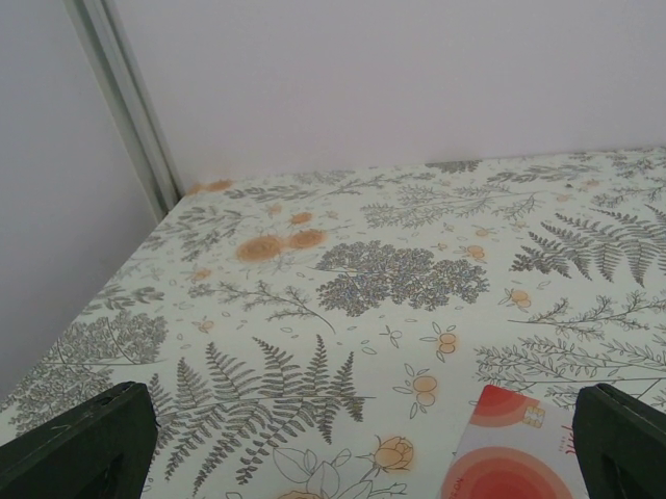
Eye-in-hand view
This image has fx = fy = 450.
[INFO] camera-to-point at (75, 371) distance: 298 millimeters.
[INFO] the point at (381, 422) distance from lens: 229 millimeters.
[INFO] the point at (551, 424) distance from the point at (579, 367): 42 millimeters.
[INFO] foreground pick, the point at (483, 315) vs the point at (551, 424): The point at (551, 424).
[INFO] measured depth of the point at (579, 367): 235 millimeters.
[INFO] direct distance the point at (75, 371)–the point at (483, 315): 264 millimeters.
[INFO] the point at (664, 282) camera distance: 277 millimeters.
